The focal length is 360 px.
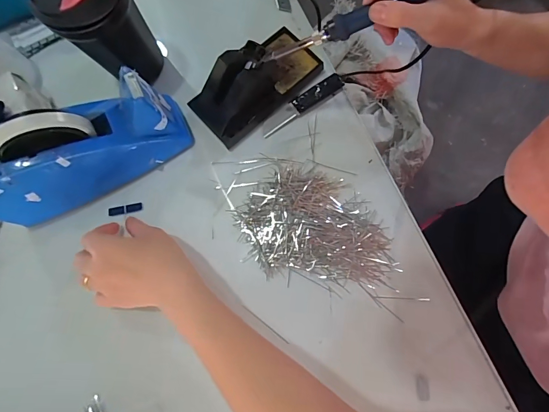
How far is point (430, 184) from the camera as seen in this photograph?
1.293 meters

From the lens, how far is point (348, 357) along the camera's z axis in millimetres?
384

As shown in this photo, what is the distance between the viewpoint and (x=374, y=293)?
0.389m

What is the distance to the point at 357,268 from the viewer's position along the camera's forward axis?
15.49 inches

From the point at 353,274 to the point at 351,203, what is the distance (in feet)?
0.259

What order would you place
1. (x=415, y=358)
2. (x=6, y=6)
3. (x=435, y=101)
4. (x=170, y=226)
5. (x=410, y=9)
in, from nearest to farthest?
(x=410, y=9) → (x=415, y=358) → (x=170, y=226) → (x=6, y=6) → (x=435, y=101)

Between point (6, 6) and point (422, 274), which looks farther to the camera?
point (6, 6)

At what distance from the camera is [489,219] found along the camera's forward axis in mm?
572

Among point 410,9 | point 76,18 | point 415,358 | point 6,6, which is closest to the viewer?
point 410,9

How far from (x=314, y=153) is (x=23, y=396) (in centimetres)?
40.5

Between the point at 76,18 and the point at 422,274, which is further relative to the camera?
the point at 422,274

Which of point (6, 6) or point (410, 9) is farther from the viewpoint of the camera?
point (6, 6)

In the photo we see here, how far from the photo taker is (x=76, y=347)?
41.9 centimetres

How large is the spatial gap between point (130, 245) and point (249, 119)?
19.3 centimetres

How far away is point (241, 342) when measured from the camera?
0.985ft

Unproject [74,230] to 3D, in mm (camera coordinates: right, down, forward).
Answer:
(-227, 26, 442)

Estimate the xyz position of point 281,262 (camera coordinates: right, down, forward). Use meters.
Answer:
(0.010, 0.062, 0.402)

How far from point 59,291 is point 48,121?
0.637ft

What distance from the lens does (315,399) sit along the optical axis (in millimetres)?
267

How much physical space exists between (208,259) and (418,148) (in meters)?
0.590

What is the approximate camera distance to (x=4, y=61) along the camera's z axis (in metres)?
0.439

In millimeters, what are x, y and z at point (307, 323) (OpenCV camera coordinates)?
(38, 125, 394)

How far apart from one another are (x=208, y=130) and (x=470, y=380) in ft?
1.307
